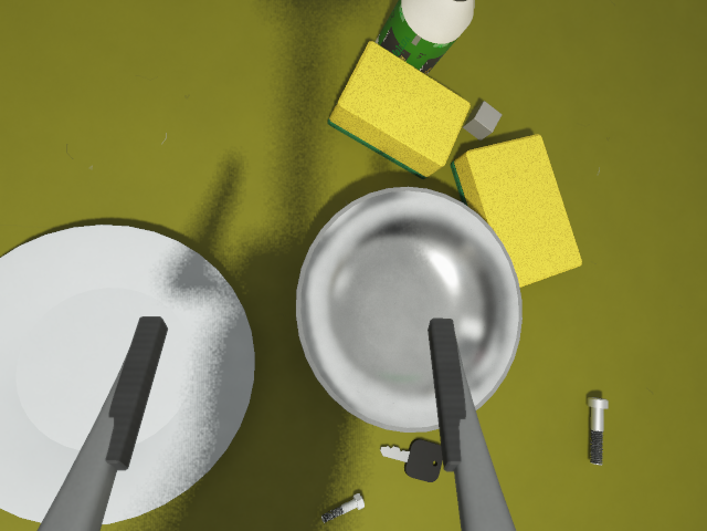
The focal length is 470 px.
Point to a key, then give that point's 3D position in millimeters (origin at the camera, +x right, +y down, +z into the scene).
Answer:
[418,459], at (48, 145, 353)

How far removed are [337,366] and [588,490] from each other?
0.25 meters

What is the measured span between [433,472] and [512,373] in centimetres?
10.2

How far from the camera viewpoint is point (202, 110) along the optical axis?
34.3 cm

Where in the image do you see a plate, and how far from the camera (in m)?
(84,346), 0.300 m

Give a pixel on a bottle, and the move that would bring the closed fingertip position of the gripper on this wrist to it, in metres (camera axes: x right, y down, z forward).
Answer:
[424,30], offset (0.064, -0.176, 0.182)

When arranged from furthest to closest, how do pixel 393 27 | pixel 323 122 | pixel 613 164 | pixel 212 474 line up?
pixel 613 164 > pixel 323 122 > pixel 393 27 > pixel 212 474

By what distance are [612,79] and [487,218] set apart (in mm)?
223

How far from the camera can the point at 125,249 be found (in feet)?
1.00

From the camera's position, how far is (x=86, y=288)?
30.4 centimetres

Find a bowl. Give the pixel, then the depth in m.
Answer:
(393, 299), 0.363 m

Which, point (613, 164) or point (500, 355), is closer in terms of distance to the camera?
point (500, 355)

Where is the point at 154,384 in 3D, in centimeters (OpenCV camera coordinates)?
(-13.0, 7.8, 30.9)

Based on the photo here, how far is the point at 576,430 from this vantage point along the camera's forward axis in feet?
1.31

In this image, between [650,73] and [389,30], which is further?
[650,73]

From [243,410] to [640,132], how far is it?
0.44 meters

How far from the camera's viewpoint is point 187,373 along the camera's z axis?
315mm

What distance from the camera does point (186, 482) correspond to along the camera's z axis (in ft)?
0.97

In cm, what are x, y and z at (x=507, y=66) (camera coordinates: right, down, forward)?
(13.8, -17.7, 42.3)

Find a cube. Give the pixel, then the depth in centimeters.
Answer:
(482, 121), 38.6 centimeters

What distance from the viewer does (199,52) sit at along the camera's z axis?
1.139ft

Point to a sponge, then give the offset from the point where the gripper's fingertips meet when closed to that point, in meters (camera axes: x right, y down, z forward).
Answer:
(399, 112), offset (0.050, -0.129, 0.208)

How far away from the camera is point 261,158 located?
35.1 cm
